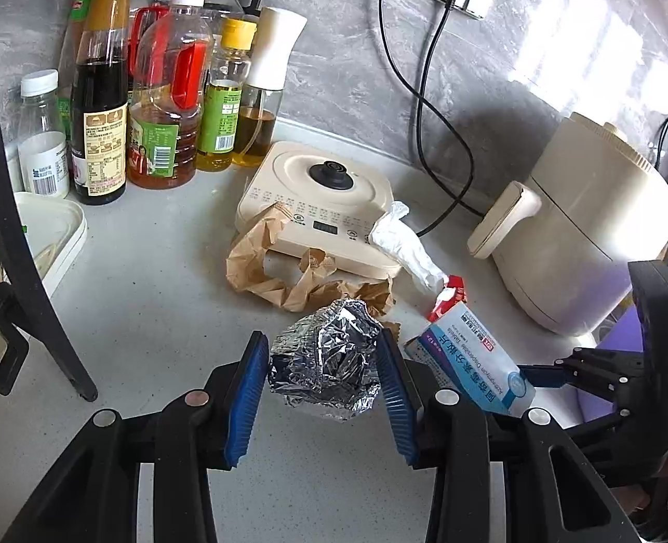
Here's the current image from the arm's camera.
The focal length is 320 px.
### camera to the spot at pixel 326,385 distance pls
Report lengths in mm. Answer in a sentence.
It's about 108 mm away.

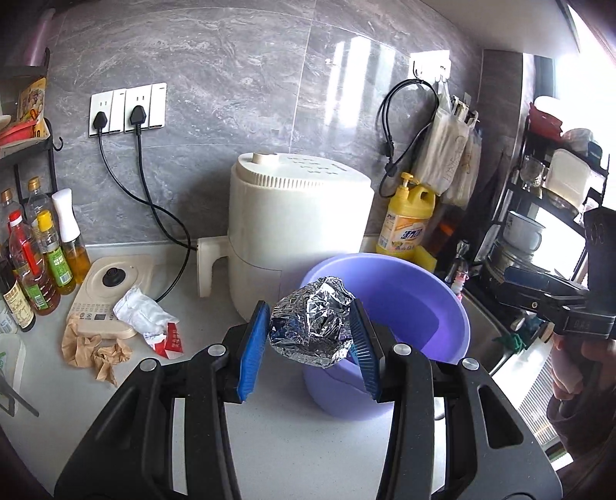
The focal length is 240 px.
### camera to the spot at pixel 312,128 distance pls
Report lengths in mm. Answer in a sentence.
It's about 452 mm away.

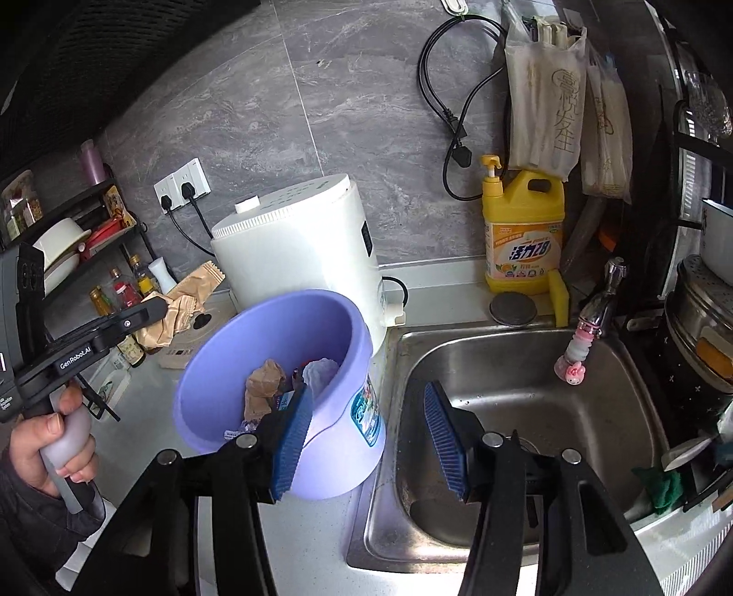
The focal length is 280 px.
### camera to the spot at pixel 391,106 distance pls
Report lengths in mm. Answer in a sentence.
It's about 367 mm away.

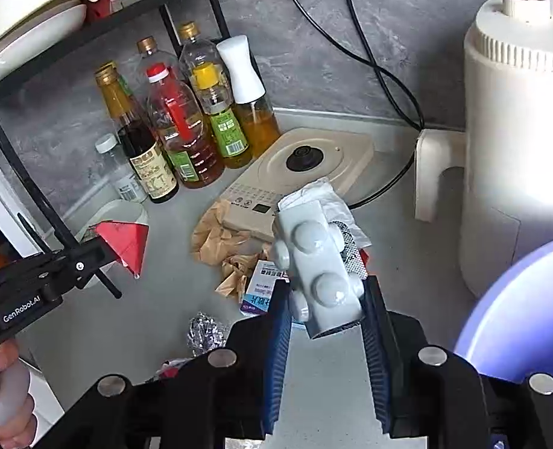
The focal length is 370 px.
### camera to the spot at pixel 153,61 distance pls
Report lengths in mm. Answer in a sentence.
It's about 581 mm away.

